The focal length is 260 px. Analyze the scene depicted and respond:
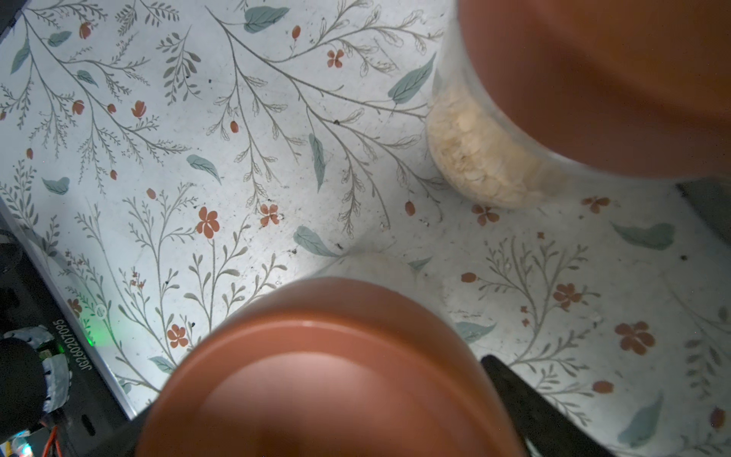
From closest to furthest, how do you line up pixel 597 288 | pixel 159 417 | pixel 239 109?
1. pixel 159 417
2. pixel 597 288
3. pixel 239 109

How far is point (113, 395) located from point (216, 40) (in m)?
0.245

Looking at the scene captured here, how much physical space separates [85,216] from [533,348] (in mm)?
310

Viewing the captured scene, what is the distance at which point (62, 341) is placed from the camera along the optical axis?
18.4 centimetres

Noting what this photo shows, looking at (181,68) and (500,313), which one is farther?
(181,68)

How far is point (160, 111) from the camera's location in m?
0.182

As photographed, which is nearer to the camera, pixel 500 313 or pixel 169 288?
pixel 500 313

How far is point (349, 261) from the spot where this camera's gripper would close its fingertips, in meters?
0.066

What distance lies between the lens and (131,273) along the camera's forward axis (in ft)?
0.601

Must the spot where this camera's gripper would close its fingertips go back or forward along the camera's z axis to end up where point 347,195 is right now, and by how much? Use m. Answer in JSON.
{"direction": "forward", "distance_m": 0.062}

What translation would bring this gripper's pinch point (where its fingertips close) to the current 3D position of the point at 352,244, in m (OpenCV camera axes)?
(-0.002, -0.039, 0.061)

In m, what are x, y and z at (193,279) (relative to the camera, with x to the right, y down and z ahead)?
(-0.109, 0.035, 0.174)

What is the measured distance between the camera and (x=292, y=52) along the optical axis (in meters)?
0.166

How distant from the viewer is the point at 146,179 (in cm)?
18.3

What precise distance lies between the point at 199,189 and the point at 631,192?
25.2cm

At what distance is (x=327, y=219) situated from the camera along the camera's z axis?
0.159 m

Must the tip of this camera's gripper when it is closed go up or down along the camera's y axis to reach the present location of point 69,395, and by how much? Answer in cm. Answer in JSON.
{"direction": "down", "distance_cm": 6.2}

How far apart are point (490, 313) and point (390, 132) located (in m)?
0.112

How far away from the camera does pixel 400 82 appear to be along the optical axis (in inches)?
6.05

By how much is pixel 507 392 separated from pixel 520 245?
83 millimetres

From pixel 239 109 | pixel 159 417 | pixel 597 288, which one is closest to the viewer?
pixel 159 417

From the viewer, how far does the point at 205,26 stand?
0.178 meters

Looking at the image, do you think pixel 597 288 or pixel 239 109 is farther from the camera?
pixel 239 109

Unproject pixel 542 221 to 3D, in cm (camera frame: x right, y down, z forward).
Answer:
(10.2, -0.2, 13.9)

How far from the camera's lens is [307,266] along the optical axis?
6.33 inches

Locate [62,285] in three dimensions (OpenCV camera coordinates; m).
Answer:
(-0.220, 0.043, 0.193)
